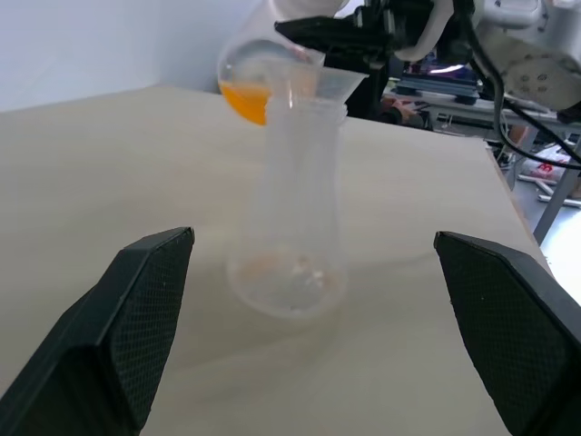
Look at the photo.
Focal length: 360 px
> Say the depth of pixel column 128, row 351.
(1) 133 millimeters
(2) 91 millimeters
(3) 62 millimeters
(3)
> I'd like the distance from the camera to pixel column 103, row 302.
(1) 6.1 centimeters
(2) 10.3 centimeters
(1)
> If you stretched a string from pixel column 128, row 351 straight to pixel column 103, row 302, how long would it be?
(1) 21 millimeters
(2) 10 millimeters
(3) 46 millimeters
(2)
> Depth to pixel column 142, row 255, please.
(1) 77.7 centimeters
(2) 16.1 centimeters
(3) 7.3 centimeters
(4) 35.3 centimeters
(3)
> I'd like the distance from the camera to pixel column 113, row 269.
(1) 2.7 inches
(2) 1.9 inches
(1)
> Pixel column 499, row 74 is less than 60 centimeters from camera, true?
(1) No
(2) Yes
(2)
